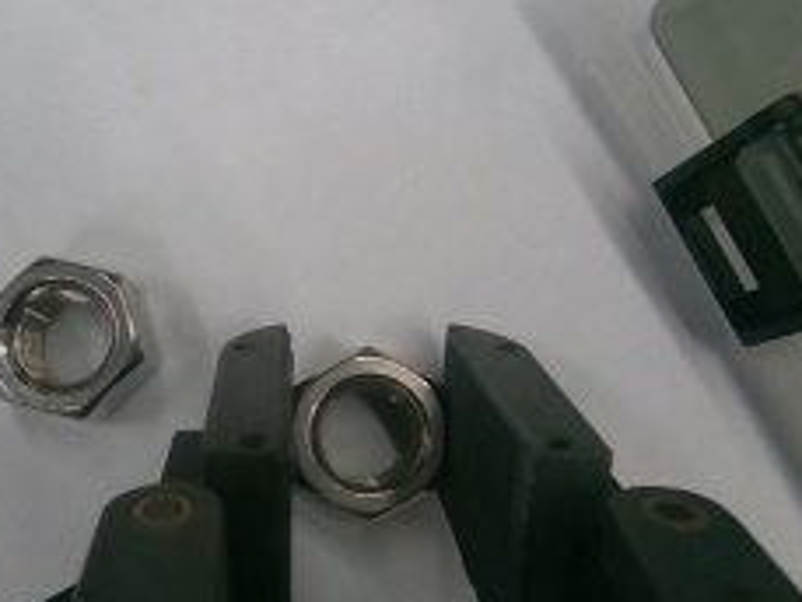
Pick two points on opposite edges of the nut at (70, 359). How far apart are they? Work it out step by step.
Physical size ≈ 2.0 cm
Edge pixels: (70, 264), (70, 414)
Size in the image = 414 - 264 = 150 px
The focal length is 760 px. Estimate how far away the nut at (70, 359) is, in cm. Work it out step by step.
Distance from the camera = focal length * physical size / size in the image = 760 * 2.0 / 150 = 10.1 cm
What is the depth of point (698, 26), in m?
0.102
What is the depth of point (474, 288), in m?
0.112
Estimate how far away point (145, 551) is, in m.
0.065
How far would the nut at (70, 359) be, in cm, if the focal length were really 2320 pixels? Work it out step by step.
Distance from the camera = focal length * physical size / size in the image = 2320 * 2.0 / 150 = 30.9 cm
